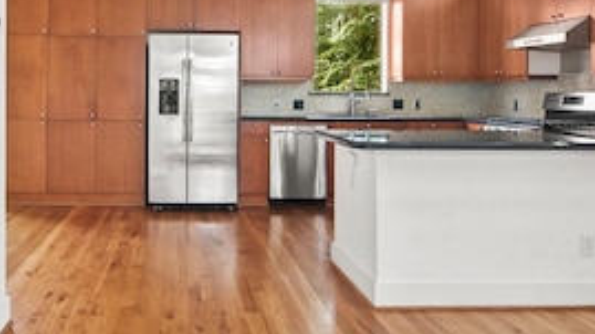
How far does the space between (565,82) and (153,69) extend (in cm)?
385

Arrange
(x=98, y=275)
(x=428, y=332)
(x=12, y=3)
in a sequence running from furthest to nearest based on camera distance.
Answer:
(x=12, y=3), (x=98, y=275), (x=428, y=332)

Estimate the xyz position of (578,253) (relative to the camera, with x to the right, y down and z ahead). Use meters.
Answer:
(1.53, 0.46, 3.94)

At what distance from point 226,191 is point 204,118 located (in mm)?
780

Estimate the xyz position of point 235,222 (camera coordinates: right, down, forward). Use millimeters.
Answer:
(-607, 505, 6012)

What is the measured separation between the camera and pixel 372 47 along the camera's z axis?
25.4 feet

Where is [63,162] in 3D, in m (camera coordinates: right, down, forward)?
(-2.44, -0.04, 6.35)

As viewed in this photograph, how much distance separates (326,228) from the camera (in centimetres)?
583

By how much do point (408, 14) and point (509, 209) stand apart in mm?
3785

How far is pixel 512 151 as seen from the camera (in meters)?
3.73

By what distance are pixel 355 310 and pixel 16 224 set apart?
332cm

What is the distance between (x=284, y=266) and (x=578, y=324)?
1749 mm

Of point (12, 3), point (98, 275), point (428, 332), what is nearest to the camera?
point (428, 332)

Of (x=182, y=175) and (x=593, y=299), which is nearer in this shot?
(x=593, y=299)

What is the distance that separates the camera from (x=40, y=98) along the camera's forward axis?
626cm

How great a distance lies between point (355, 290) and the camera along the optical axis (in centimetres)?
399

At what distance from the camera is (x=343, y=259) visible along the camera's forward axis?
4.39 m

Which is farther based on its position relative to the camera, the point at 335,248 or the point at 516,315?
the point at 335,248

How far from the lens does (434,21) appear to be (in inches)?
282

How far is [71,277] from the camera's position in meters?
3.96

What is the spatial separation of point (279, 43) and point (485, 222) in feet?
12.4

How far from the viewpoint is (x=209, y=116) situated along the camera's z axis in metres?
6.43

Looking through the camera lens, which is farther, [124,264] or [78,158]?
[78,158]
